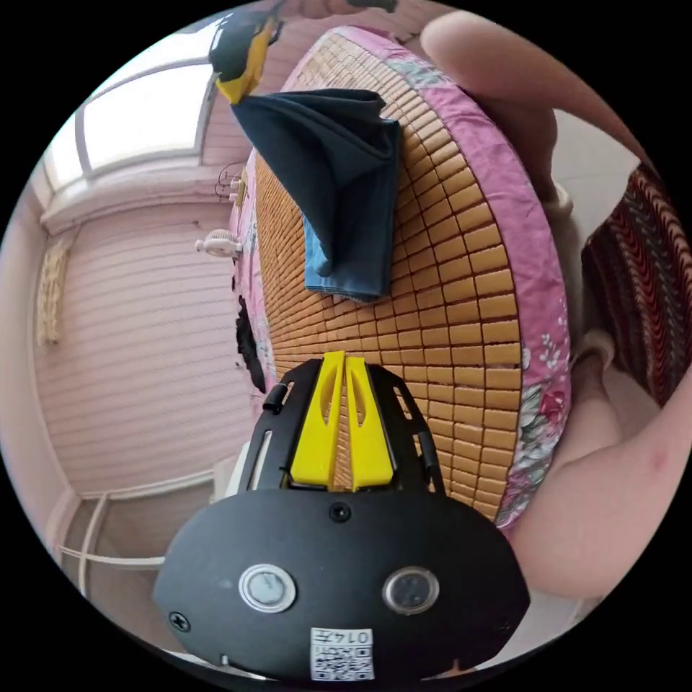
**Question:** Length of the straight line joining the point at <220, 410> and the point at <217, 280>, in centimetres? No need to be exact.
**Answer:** about 125 centimetres

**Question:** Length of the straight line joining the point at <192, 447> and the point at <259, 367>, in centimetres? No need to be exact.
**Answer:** about 132 centimetres

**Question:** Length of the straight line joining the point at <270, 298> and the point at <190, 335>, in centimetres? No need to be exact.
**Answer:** about 137 centimetres

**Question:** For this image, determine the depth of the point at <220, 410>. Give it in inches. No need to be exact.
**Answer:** about 67 inches

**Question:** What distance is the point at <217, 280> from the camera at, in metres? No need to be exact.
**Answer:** about 1.63 metres

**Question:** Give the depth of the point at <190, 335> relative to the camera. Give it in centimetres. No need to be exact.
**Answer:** about 153 centimetres

